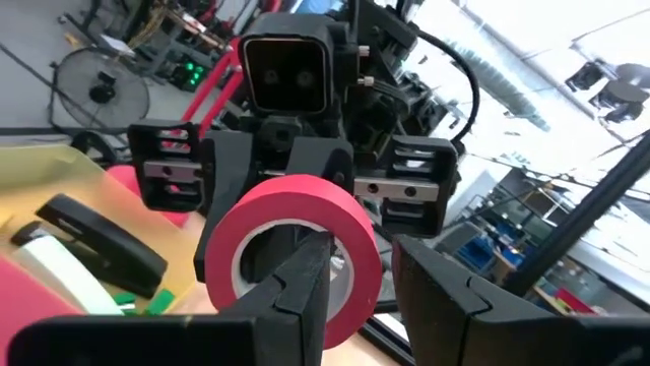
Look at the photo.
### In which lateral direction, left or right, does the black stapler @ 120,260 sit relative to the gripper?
Left.

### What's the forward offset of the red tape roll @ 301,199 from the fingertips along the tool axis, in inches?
0.4 inches.

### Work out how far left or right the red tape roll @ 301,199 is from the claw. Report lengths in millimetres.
19 millimetres to the left.

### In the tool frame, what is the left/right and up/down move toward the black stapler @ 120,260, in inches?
9.8 inches to the left / 5.9 inches down.

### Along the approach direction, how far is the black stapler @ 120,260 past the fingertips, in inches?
8.8 inches.

